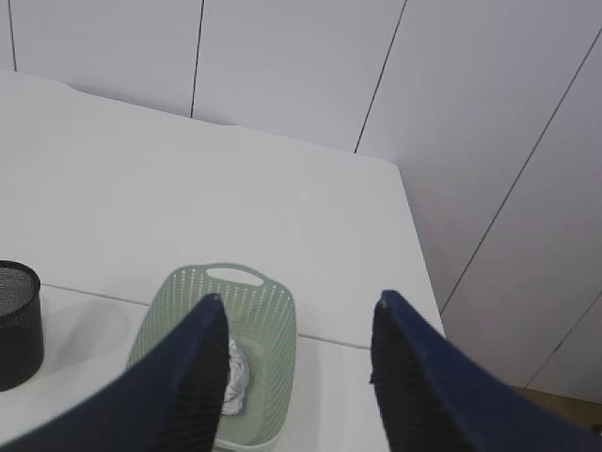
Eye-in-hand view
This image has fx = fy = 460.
<question>Work out how far the surface at column 310, row 113 is from the camera's viewpoint.</question>
<answer>104.9 cm</answer>
<question>I need the actual distance from the surface at column 411, row 266 to the surface at column 17, row 72, not the on-screen one.</question>
<answer>96.4 cm</answer>
<question>Give the 3D distance separating the surface at column 438, row 297 and the surface at column 310, row 113.</question>
<answer>67.0 cm</answer>
<question>Quick one: how much further out is the surface at column 460, row 165 than the surface at column 401, row 413?</question>
<answer>98.5 cm</answer>
<question>Depth-wise, the surface at column 411, row 266 or the surface at column 438, row 297: which comes first?</question>
<answer>the surface at column 411, row 266</answer>
<question>Which one's further back, the surface at column 209, row 272 or the surface at column 17, row 72?</question>
<answer>the surface at column 17, row 72</answer>
